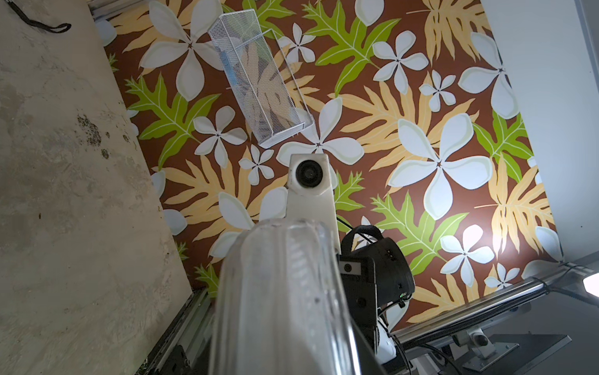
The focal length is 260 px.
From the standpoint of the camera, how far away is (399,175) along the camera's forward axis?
704 mm

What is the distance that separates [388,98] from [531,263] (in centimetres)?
55.9

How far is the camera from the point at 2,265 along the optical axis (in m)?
0.26

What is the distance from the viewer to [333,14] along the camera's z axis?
2.213 ft

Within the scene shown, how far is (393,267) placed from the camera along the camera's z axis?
26.6cm

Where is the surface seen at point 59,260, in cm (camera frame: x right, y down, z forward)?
(-30.6, 8.7, 32.3)

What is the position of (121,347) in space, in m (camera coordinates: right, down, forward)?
(-0.259, 0.216, 0.378)

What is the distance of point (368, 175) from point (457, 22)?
17.21 inches

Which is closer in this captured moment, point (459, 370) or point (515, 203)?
point (459, 370)

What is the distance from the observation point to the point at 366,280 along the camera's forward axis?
0.688ft

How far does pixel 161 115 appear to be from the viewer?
0.67 meters

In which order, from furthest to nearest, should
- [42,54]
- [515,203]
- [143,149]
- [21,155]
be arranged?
[515,203], [143,149], [42,54], [21,155]

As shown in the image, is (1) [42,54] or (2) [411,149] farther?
(2) [411,149]

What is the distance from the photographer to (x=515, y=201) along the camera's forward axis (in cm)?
72.8

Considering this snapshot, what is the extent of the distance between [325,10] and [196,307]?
2.504 ft

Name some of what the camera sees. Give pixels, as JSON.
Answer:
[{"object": "case", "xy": [276, 307]}]

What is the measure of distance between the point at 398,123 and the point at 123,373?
28.40 inches

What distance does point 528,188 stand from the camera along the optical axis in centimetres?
72.7
